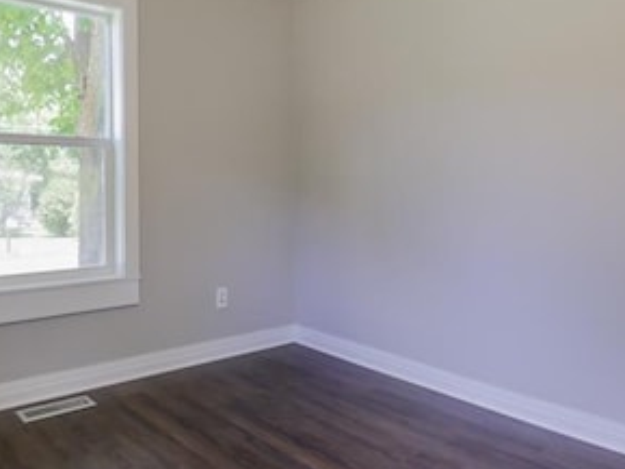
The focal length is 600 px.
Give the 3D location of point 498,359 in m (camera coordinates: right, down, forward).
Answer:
(0.92, 0.62, 3.14)

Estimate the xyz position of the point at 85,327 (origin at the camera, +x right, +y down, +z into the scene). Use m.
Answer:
(-1.26, 0.51, 3.26)

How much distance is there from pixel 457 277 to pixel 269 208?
54.4 inches

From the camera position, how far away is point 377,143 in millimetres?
3640

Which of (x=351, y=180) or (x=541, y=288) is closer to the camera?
(x=541, y=288)

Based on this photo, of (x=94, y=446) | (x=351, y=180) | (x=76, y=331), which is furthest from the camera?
(x=351, y=180)

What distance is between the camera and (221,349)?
12.7ft

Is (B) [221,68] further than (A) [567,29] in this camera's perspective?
Yes

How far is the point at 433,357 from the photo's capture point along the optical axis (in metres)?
3.44

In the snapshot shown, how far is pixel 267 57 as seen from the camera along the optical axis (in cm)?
400

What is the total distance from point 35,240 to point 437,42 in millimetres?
2410

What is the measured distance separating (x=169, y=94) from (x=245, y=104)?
22.1 inches

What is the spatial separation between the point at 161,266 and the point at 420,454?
5.91 feet

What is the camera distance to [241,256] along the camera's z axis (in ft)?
12.9

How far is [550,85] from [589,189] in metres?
0.51

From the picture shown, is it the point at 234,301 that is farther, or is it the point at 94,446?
the point at 234,301

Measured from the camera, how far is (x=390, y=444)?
8.95 feet

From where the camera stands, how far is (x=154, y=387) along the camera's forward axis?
3.32 meters

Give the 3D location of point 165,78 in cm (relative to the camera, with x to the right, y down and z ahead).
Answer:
(-89, -94, 349)

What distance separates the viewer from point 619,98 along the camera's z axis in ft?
8.62

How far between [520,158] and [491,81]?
423 mm

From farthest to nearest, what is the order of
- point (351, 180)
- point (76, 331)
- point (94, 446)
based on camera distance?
point (351, 180)
point (76, 331)
point (94, 446)

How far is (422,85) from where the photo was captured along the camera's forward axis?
11.1 feet
